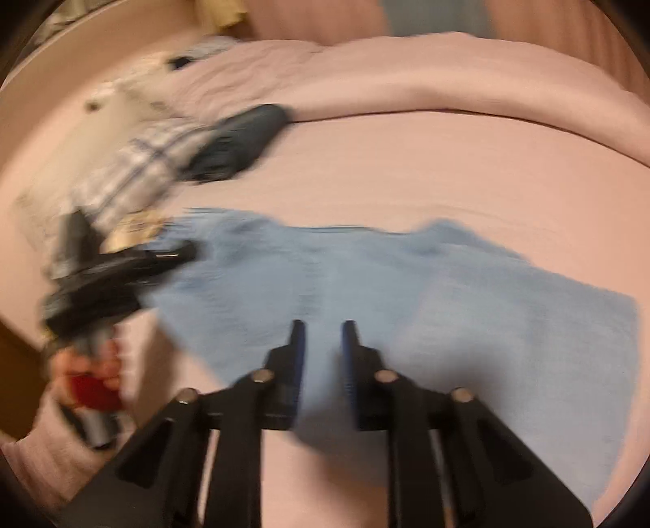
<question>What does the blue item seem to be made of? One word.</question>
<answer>Denim</answer>
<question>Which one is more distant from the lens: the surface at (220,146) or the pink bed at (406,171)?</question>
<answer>the surface at (220,146)</answer>
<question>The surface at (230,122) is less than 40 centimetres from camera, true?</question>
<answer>no</answer>
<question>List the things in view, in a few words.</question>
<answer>Bed, blue garment, dark rolled item, plaid cloth, pillows, hand holding a gripper, gripper jaws</answer>
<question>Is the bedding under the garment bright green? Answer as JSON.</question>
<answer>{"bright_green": false, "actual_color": "pale pink"}</answer>
